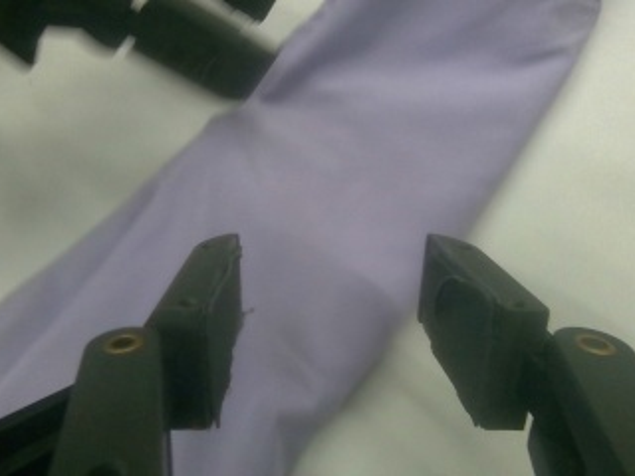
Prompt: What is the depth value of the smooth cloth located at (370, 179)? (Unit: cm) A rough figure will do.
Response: 17 centimeters

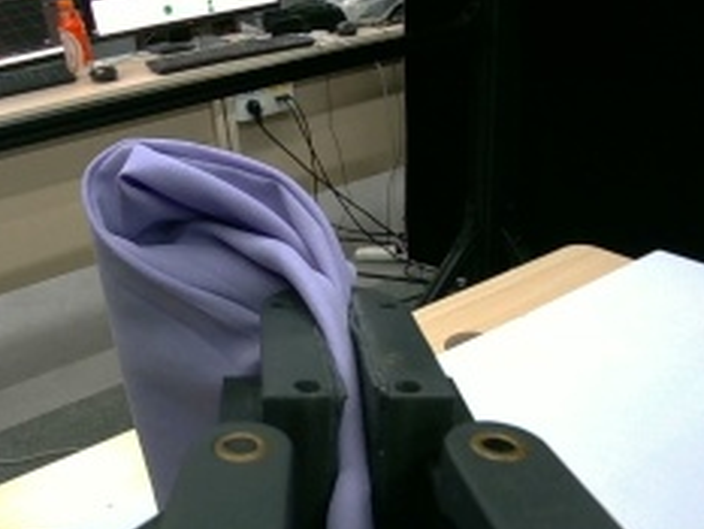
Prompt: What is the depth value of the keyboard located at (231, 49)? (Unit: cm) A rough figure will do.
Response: 175 centimeters

